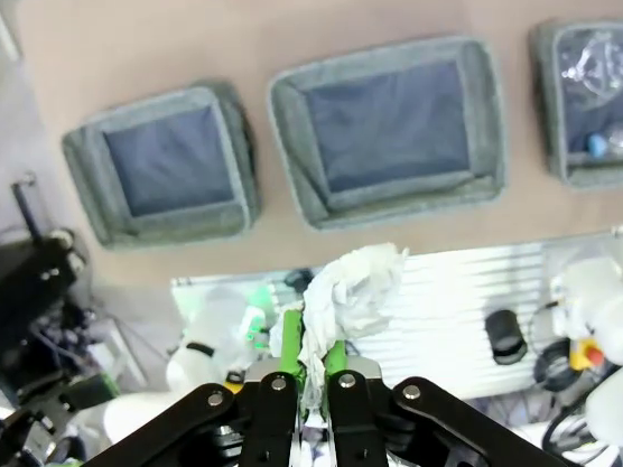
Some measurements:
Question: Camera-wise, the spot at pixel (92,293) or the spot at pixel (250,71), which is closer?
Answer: The spot at pixel (250,71)

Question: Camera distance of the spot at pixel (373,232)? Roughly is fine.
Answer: 64 centimeters

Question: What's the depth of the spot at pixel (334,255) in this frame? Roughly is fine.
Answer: 67 centimeters

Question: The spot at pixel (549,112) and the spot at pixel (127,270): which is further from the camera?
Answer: The spot at pixel (127,270)

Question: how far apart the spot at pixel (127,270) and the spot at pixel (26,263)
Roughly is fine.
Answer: 117 centimeters

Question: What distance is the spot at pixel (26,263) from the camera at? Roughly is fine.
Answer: 151 centimeters

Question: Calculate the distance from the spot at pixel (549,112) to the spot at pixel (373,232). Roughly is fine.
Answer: 32 centimeters

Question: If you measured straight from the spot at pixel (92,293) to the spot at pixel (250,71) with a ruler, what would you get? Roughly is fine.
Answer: 194 centimeters

